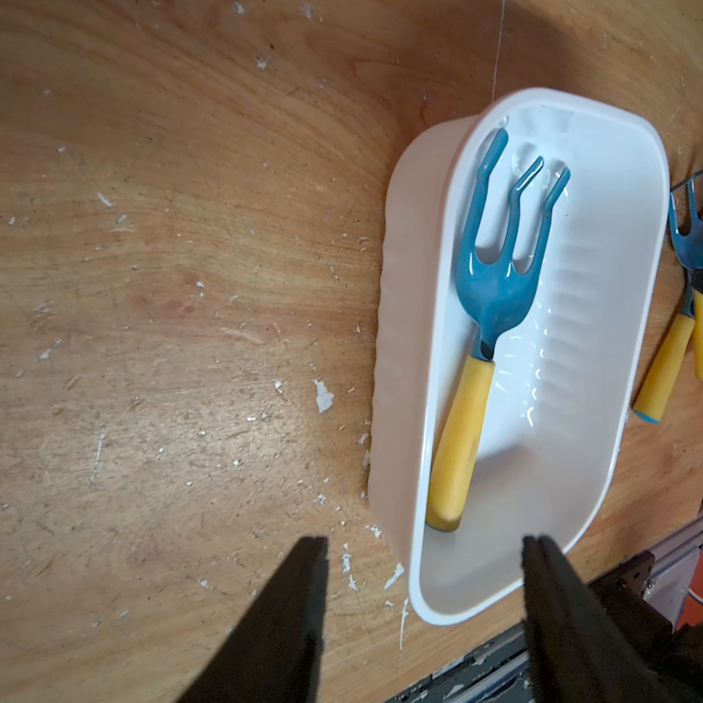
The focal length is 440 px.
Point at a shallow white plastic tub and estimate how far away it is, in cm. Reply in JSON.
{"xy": [568, 355], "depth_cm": 30.3}
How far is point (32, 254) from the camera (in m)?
0.147
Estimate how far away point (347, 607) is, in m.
0.274
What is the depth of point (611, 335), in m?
0.279
